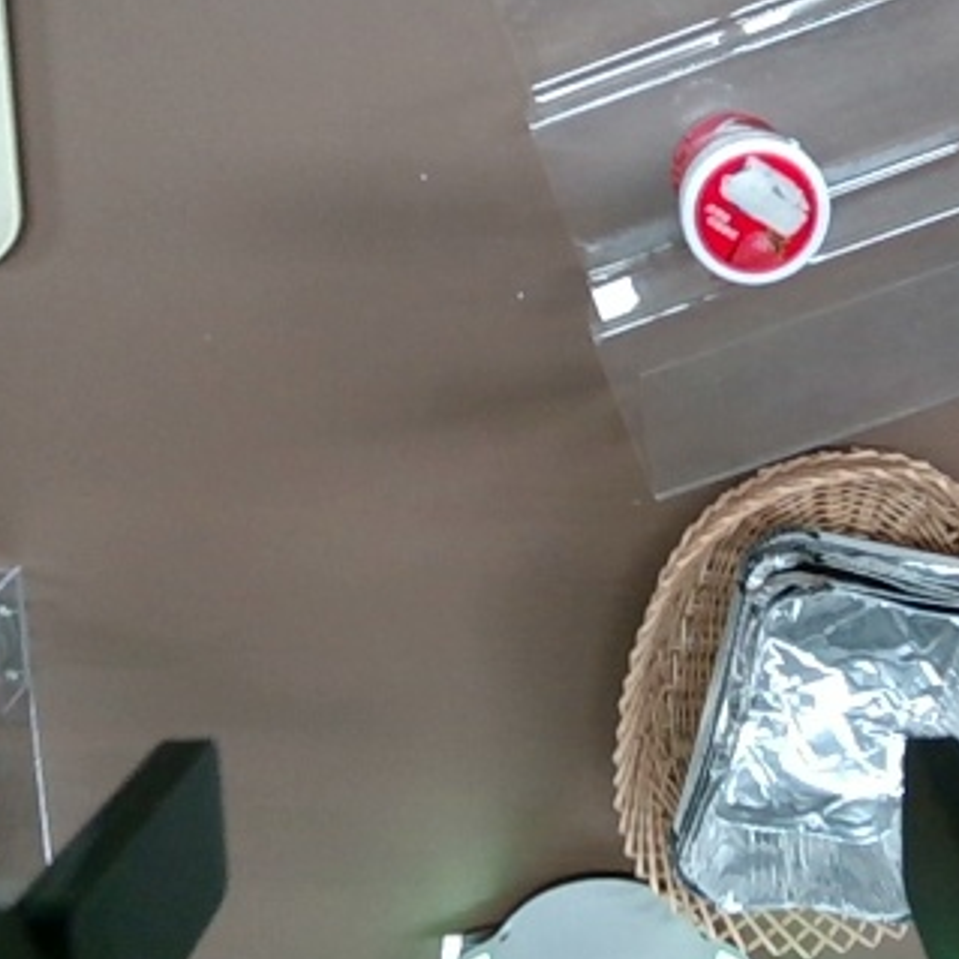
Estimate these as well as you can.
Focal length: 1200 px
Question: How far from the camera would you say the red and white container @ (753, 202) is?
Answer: 41.5 cm or so.

